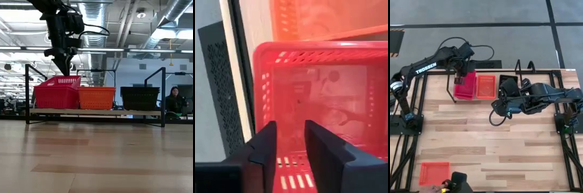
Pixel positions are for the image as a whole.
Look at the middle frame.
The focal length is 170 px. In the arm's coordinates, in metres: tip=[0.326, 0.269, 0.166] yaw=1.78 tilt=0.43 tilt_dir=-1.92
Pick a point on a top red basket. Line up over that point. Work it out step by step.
Top red basket: pixel (352, 112)
Going straight down, the gripper lands at: (311, 106)
Offset right in the image: about 0.043 m
Offset up in the image: about -0.008 m
Image right, in the arm's axes = (cos(yaw), sin(yaw)) = (cos(1.78), sin(1.78)) = (-0.208, 0.978)
Image up, in the arm's axes = (-sin(yaw), cos(yaw)) = (-0.978, -0.208)
Move = offset right * image right + offset up * image up = 0.043 * (-0.208, 0.978) + (-0.008) * (-0.978, -0.208) = (-0.001, 0.044) m
New position = tip + move = (0.326, 0.269) + (-0.001, 0.044) = (0.325, 0.313) m
Distance to move = sqrt((-0.001)^2 + 0.044^2) = 0.044 m
Lined up before moving (within 0.02 m)? 0.044 >= 0.02, so no
